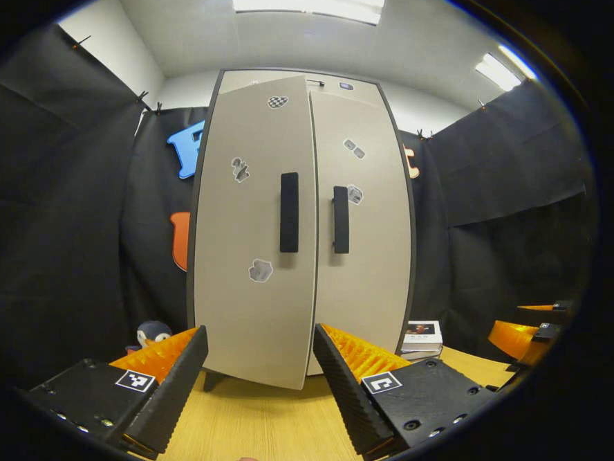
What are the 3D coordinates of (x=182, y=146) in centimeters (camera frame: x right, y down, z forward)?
(-51.5, -41.5, 77.4)

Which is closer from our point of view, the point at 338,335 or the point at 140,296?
the point at 338,335

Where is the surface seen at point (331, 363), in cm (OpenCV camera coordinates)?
(1.7, 8.3, 10.3)

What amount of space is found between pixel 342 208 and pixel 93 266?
763 mm

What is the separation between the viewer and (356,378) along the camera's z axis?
3.07 inches

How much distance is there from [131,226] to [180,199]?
0.239m

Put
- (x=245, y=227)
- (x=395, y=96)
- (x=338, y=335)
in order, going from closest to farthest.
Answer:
(x=338, y=335) < (x=245, y=227) < (x=395, y=96)

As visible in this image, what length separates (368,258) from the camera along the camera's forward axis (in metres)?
0.360

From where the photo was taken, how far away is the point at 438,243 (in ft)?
3.188

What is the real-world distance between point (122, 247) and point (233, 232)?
0.659m

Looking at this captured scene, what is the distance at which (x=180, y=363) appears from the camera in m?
0.077

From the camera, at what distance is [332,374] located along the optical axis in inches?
3.80

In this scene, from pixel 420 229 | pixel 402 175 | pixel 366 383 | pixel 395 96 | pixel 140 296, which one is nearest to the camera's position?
pixel 366 383

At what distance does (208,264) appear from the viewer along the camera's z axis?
0.311 metres

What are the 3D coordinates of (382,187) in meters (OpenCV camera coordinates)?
(0.139, -0.087, 0.380)

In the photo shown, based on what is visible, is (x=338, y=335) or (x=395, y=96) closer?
(x=338, y=335)

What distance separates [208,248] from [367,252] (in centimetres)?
25.6

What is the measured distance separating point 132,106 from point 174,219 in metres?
0.651

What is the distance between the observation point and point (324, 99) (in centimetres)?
35.1

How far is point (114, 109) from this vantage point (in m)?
0.485

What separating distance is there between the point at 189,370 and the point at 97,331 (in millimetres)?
753

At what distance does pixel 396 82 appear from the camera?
4.899 ft

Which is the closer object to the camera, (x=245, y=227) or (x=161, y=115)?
(x=245, y=227)
